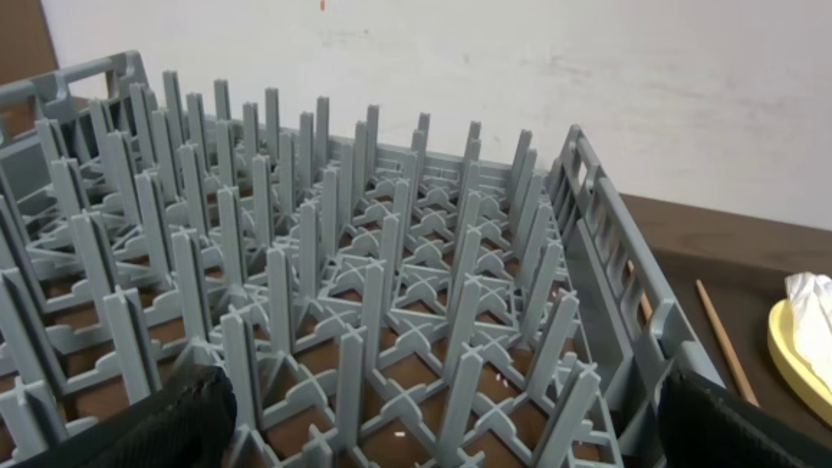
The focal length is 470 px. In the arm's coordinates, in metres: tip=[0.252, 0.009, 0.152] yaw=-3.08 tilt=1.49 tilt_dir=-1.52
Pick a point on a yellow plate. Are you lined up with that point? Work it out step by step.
Yellow plate: at (808, 386)
Going straight down, the gripper lands: below the picture
Offset right in the picture: about 0.286 m
Offset up in the picture: about 0.158 m
Picture right, in the arm's axes = (cos(yaw), sin(yaw)) = (cos(-3.08), sin(-3.08)) = (-0.998, -0.062)
Picture up, in the arm's axes = (-sin(yaw), cos(yaw)) = (0.062, -0.998)
Move = offset right * picture right + offset up * picture up = 0.286 * (-0.998, -0.062) + 0.158 * (0.062, -0.998) = (-0.276, -0.175) m
New position = tip + move = (0.252, 0.009) + (-0.276, -0.175) = (-0.024, -0.166) m
Length of the move = sqrt((-0.276)^2 + (-0.175)^2) = 0.327 m
Lined up (within 0.02 m)? 0.327 >= 0.02, so no
